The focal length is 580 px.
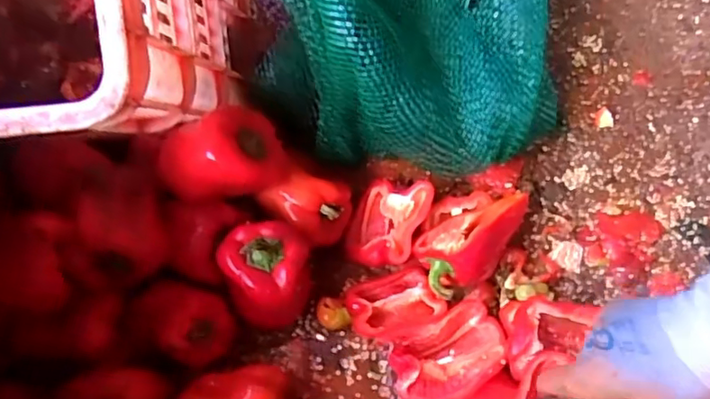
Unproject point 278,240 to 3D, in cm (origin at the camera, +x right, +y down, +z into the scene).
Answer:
(-6.3, 3.8, 53.5)

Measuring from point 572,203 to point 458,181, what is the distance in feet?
0.42

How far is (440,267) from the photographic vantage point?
532 mm

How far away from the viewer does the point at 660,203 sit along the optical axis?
0.58 meters

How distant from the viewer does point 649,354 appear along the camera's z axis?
30.4 centimetres

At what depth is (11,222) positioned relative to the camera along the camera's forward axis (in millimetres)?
529

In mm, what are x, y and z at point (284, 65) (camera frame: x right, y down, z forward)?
(-66, -135, 633)

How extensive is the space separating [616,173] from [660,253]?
10.2 centimetres

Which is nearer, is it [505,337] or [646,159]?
[505,337]

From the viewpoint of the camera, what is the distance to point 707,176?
58.4cm

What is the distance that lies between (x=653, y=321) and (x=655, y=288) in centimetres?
26.0

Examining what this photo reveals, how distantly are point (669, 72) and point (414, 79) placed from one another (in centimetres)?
33.4

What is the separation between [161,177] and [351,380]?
26.4cm

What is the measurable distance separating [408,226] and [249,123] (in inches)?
6.83

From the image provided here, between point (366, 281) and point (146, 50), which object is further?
point (366, 281)

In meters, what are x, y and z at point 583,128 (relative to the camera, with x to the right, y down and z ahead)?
(0.262, -0.082, 0.636)

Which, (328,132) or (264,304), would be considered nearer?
(264,304)

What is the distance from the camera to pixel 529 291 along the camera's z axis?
1.783 feet

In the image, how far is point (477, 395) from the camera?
0.49 metres

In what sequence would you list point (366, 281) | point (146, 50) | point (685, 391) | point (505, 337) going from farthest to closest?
point (366, 281) → point (505, 337) → point (146, 50) → point (685, 391)

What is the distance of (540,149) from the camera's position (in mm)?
636

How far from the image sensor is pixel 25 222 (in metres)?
0.54

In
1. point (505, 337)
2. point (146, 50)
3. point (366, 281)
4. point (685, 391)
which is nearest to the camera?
point (685, 391)
